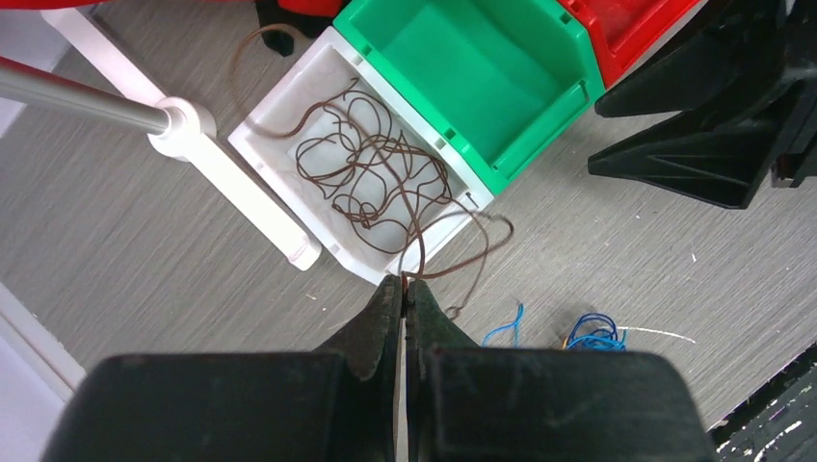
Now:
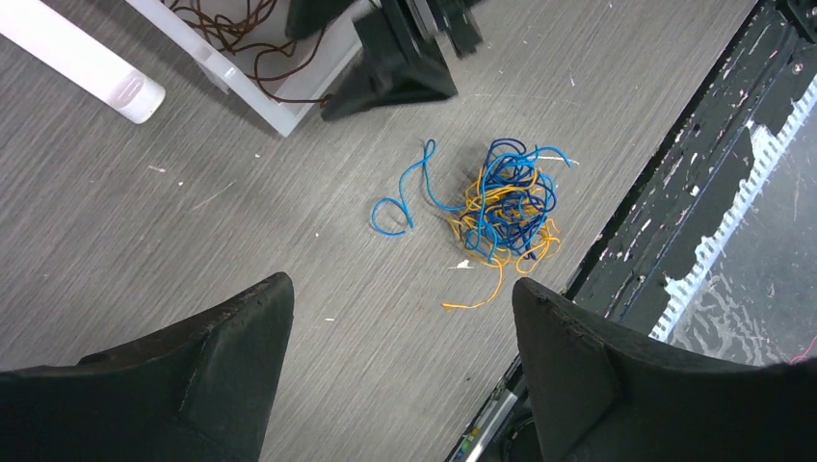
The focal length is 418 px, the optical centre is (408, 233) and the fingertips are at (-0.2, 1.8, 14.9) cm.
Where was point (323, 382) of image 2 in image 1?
out of view
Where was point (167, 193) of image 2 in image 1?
[314, 315]
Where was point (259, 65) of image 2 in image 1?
[385, 240]
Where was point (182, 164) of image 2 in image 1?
[327, 295]
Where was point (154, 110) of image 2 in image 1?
[311, 264]
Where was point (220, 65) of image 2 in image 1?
[342, 257]
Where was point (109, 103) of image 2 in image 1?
[286, 258]
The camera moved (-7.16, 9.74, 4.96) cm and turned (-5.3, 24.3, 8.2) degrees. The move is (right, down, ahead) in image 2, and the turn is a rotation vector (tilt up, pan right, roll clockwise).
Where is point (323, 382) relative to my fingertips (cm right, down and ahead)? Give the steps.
In image 1: out of view, so can't triangulate
Estimated depth ≈ 34.1 cm
Right of the camera = (x − centre x) × depth ÷ focal length = (323 − 408) × 34.1 ÷ 418 = -6.9 cm
Down from the camera = (y − centre y) × depth ÷ focal length = (382 − 233) × 34.1 ÷ 418 = 12.2 cm
Offset = (right, down, depth) − fingertips = (-6.9, 12.2, 34.1) − (-0.2, 1.8, 14.9) = (-6.7, 10.4, 19.2) cm
If I closed now, would that point be between the fingertips? no
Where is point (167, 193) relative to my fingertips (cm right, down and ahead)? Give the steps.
In image 1: (314, 315)
Lens distortion: small
With the camera's turn undone = (314, 315) rotated by (5.3, -24.3, -8.2) degrees = (112, 317)
Parallax in y = 317 − 193 = 124 px
Pixels from centre = 317 − 233 = 84 px
Depth = (focal length × move down − pixels from centre × move ahead) ÷ parallax = (418 × 9.74 − 84 × 4.96) ÷ 124 = (4071.32 − 416.64) ÷ 124 = 3654.68 ÷ 124 = 29.5 cm
Right of the camera ≈ -17.2 cm
Down from the camera ≈ -2.8 cm
Offset = (right, down, depth) − fingertips = (-17.2, -2.8, 29.5) − (-0.2, 1.8, 14.9) = (-17.0, -4.6, 14.6) cm
If I closed now, would that point be between the fingertips? no
